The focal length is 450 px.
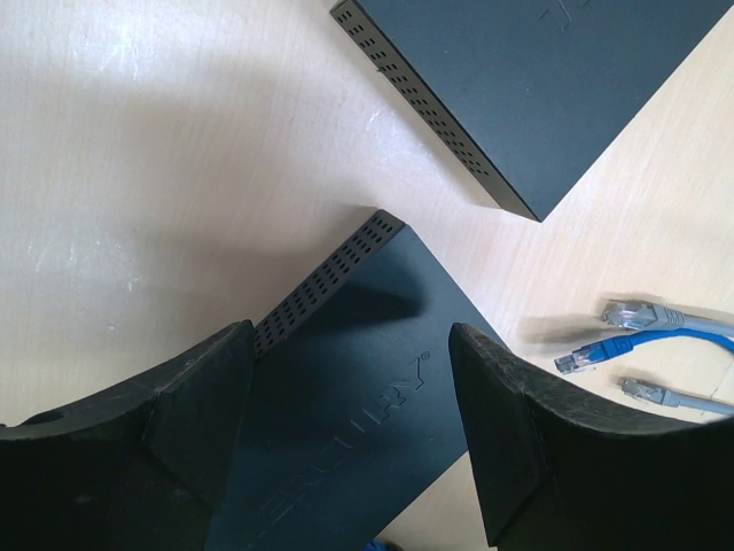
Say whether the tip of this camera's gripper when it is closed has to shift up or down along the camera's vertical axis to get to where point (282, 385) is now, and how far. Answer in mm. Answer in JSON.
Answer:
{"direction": "down", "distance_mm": 19}

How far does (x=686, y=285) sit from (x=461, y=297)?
0.509ft

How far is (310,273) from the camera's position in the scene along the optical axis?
0.551 feet

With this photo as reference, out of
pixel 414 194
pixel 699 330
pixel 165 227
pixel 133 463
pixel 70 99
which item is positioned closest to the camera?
pixel 133 463

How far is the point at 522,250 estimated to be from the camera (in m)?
0.195

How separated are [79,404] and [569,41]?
164mm

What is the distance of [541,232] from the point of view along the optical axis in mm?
195

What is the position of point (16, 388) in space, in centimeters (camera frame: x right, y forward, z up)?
(-11.9, 14.9, -3.6)

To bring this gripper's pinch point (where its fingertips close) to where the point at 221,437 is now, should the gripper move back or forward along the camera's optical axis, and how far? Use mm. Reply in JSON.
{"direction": "back", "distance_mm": 29}

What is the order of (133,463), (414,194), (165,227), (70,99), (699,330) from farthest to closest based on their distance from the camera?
(699,330) → (414,194) → (165,227) → (70,99) → (133,463)

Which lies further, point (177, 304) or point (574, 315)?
point (574, 315)

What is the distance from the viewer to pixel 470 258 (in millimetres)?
188

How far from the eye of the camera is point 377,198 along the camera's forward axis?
0.166m

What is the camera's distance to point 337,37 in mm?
143

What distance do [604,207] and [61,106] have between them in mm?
209

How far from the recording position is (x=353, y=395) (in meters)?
0.161

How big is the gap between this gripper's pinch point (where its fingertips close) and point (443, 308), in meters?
0.034

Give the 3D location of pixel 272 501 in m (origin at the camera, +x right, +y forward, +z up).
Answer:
(-0.037, 0.169, -0.083)

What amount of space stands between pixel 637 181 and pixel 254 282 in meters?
0.174

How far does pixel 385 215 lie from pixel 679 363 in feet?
0.697

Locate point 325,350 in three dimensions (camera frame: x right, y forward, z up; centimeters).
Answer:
(-1.5, 15.3, -2.3)

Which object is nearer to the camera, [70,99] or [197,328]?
[70,99]

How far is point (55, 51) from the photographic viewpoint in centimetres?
12.2

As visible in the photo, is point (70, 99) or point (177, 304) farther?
point (177, 304)

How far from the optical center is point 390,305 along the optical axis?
0.154m

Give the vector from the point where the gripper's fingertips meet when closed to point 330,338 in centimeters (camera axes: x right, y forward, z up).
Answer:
(-0.7, 0.2, -0.3)

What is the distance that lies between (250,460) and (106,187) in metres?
0.103
